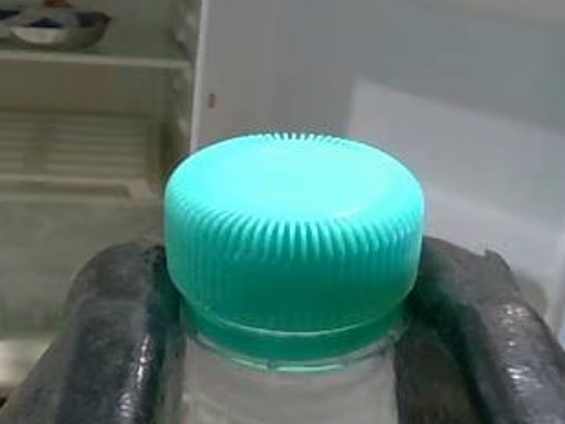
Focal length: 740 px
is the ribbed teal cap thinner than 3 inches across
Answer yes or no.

yes

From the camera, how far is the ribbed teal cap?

It's 2.9 inches away.

